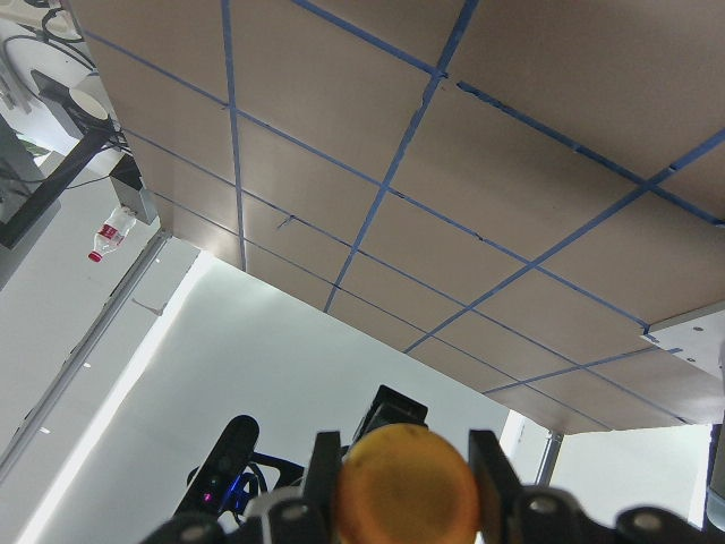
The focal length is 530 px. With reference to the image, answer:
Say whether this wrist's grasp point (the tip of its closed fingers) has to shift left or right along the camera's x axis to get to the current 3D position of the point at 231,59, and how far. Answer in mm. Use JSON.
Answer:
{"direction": "left", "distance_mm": 175}

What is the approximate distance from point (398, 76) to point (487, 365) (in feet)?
2.701

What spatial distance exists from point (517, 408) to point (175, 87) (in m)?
1.135

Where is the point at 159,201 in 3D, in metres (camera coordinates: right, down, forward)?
(-0.473, -0.163, 1.211)

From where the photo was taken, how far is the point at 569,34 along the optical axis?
0.427 m

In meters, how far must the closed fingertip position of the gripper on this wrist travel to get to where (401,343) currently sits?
1.208

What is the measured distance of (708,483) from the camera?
616 mm

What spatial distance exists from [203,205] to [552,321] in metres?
0.733

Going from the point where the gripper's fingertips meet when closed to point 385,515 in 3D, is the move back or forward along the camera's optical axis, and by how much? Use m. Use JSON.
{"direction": "back", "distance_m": 0.035}

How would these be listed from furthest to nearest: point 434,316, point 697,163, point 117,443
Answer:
point 117,443 > point 434,316 > point 697,163

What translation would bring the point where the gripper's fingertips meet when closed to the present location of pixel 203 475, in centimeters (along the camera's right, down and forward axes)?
(-11.1, 6.7, 16.3)

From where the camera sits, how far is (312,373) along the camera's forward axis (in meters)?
2.283

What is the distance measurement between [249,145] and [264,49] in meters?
0.225

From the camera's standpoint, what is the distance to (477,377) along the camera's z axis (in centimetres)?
132.2

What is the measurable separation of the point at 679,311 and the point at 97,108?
3.186 ft

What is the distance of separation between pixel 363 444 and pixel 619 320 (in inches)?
29.34

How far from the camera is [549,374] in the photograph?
1.096m

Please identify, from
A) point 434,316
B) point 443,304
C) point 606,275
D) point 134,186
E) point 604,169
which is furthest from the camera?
point 134,186

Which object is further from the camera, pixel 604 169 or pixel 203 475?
pixel 604 169

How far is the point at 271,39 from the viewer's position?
584 mm

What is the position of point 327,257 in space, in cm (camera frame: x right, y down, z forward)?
(-7.5, -2.9, 107.1)

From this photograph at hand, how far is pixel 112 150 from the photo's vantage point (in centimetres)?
121.4

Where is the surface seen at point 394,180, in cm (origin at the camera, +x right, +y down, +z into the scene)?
(4.1, -12.5, 72.4)

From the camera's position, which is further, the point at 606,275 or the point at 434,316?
the point at 434,316

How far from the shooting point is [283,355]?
7.531 feet

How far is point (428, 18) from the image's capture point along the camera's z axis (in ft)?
1.555

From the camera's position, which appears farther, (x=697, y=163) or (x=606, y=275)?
(x=606, y=275)
